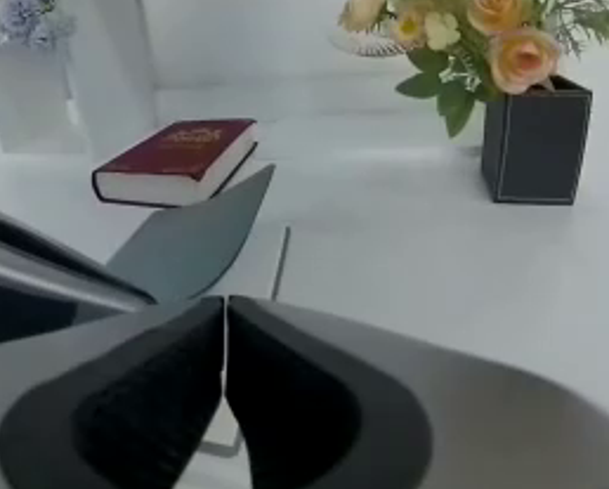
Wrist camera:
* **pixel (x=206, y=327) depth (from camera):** 10 centimeters
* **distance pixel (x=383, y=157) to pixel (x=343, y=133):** 11 centimeters
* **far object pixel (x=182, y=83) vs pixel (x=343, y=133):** pixel (x=182, y=83)
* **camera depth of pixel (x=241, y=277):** 30 centimeters
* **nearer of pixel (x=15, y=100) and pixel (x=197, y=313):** pixel (x=197, y=313)
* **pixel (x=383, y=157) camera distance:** 49 centimeters
